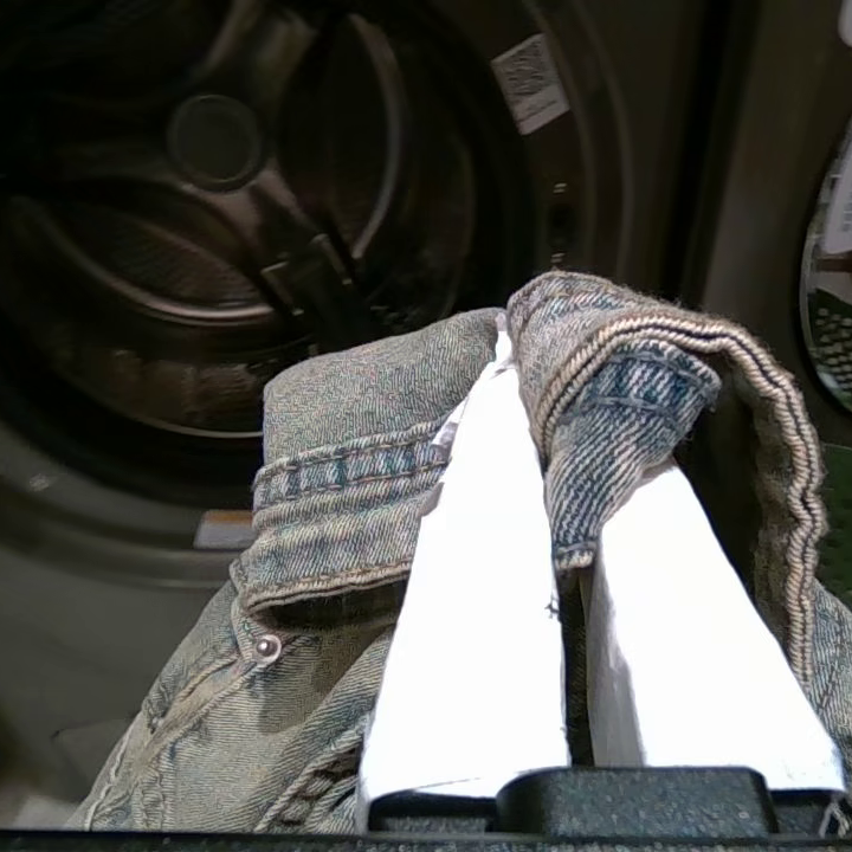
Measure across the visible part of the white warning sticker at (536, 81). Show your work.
Physical size ≈ 4.1 cm
Edge pixels: (505, 95), (557, 73)
Size in pixels = √((557 − 505)² + (95 − 73)²) = 56 px
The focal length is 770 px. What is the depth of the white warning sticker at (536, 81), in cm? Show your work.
Distance = focal length × physical size ÷ size in pixels = 770 × 4.1 ÷ 56 = 56.4 cm
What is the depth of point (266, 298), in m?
1.02
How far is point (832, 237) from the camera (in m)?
0.65
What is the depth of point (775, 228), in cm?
64.8
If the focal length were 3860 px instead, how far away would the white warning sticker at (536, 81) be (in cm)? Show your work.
Distance = focal length × physical size ÷ size in pixels = 3860 × 4.1 ÷ 56 = 282.6 cm
